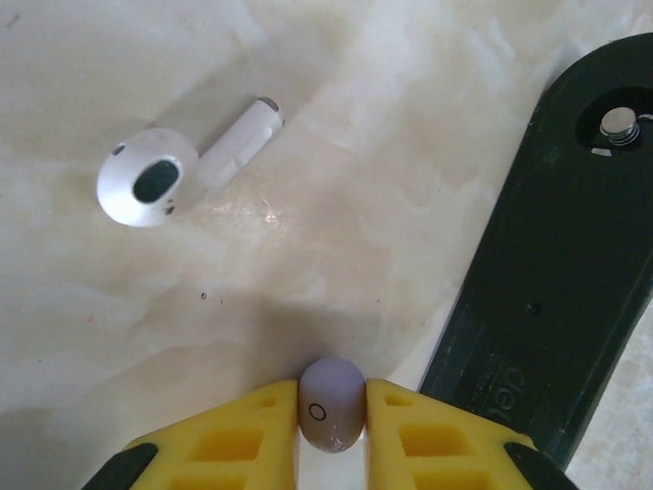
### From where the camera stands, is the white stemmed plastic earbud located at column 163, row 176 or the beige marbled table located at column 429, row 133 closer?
white stemmed plastic earbud

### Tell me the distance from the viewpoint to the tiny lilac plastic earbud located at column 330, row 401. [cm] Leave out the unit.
8.2

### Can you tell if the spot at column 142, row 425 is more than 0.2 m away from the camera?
no

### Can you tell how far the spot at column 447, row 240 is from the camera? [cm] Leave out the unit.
10.9

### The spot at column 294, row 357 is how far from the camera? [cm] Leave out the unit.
9.1

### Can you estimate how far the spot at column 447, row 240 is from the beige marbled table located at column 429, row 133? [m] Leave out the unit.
0.030

